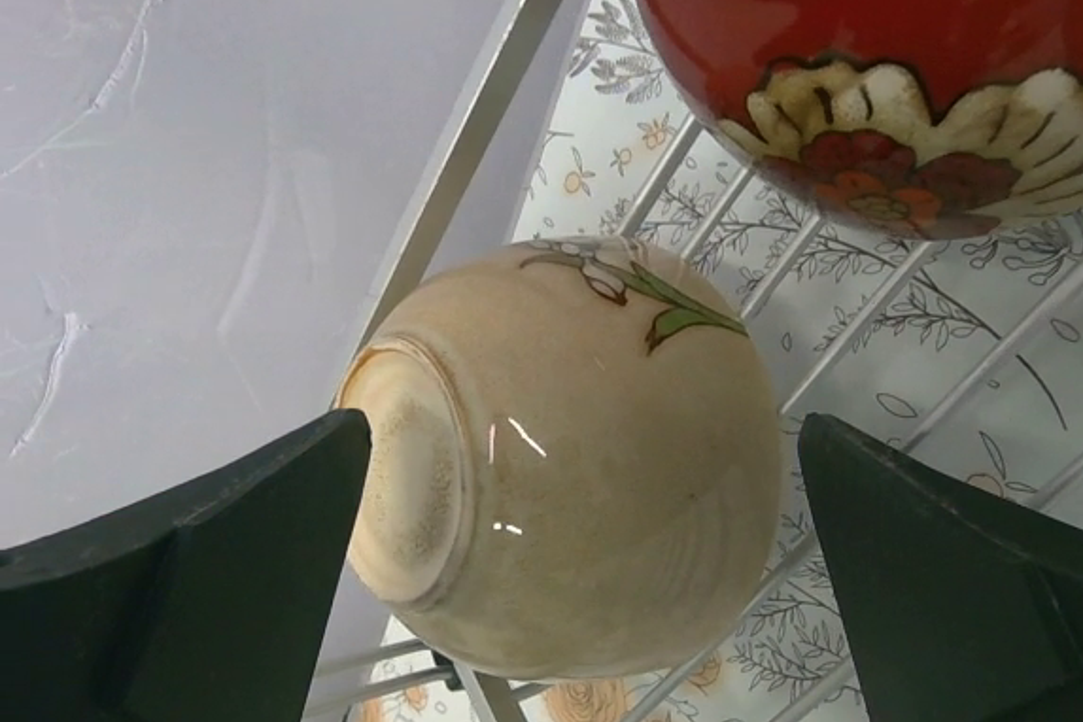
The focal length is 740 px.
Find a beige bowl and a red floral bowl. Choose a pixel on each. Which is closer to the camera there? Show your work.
Beige bowl: pixel (569, 516), depth: about 14.1 cm
Red floral bowl: pixel (938, 57), depth: about 9.7 cm
Comparison: 9.7 < 14.1
Closer to the camera: red floral bowl
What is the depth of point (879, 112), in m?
0.106
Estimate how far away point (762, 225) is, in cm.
22.2
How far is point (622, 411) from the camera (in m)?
0.144
